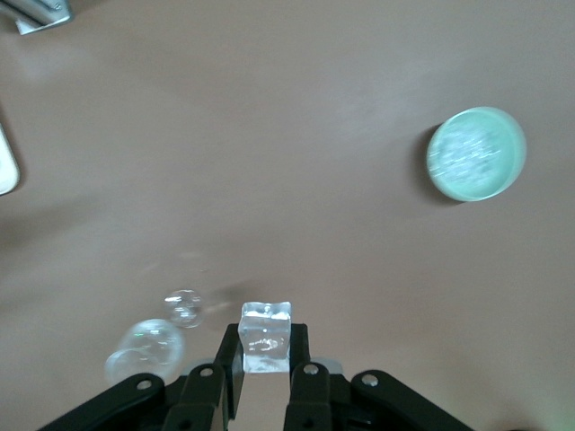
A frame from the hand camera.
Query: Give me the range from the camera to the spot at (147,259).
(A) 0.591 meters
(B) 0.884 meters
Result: (A)
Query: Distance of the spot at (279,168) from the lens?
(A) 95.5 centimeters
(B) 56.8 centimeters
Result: (B)
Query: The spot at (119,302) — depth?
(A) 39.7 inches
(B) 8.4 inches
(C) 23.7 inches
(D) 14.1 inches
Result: (C)
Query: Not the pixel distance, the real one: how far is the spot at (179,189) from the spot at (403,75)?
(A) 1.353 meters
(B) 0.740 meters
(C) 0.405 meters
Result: (C)
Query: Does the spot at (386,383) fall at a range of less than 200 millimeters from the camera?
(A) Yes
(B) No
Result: (A)
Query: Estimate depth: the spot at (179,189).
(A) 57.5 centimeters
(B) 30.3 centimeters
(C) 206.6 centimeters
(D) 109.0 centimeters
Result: (A)
